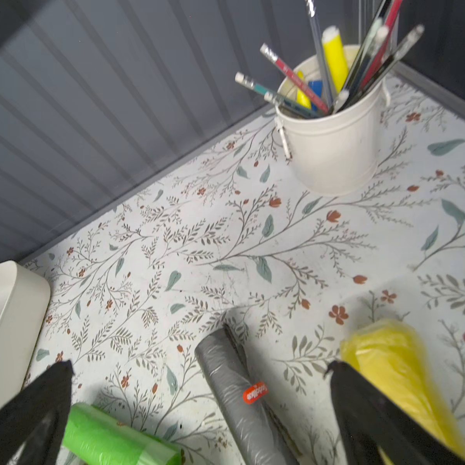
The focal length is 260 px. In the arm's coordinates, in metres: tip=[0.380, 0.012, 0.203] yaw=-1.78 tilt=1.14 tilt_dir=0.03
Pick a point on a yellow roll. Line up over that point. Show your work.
Yellow roll: pixel (383, 351)
Spot straight below the gripper: (302, 406)
Error right in the picture ≈ 0.073 m
Error up in the picture ≈ 0.029 m
Picture right, in the arm's axes = (cos(yaw), sin(yaw)) = (cos(-1.78), sin(-1.78)) = (-0.208, -0.978)
Picture up, in the arm's axes = (-sin(yaw), cos(yaw)) = (0.978, -0.208)
Move = error right × picture right + error up × picture up = 0.073 × (-0.208, -0.978) + 0.029 × (0.978, -0.208) = (0.013, -0.077) m
New position = tip + move = (0.380, 0.012) + (0.013, -0.077) = (0.393, -0.065) m
Distance to move = √(0.013² + (-0.077)²) = 0.078 m
Lined up before the move (within 0.02 m)? 0.078 ≥ 0.02, so no
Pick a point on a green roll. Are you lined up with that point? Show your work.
Green roll: pixel (99, 440)
Spot straight below the gripper: (302, 406)
Error right in the picture ≈ -0.200 m
Error up in the picture ≈ -0.025 m
Picture right, in the arm's axes = (cos(yaw), sin(yaw)) = (cos(-1.78), sin(-1.78)) = (-0.208, -0.978)
Picture up, in the arm's axes = (-sin(yaw), cos(yaw)) = (0.978, -0.208)
Move = error right × picture right + error up × picture up = -0.200 × (-0.208, -0.978) + (-0.025) × (0.978, -0.208) = (0.017, 0.201) m
New position = tip + move = (0.380, 0.012) + (0.017, 0.201) = (0.397, 0.213) m
Distance to move = √(0.017² + 0.201²) = 0.202 m
Lined up (within 0.02 m)? 0.202 ≥ 0.02, so no
